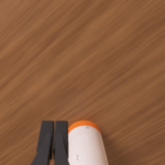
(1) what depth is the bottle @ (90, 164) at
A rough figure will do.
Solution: around 24 cm
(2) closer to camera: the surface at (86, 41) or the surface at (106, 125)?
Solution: the surface at (86, 41)
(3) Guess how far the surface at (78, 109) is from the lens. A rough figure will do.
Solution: around 32 cm
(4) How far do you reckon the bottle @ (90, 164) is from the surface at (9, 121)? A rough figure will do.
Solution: around 16 cm
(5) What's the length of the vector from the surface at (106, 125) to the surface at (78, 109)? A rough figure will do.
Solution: around 6 cm
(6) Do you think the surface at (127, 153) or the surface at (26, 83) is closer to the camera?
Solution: the surface at (26, 83)
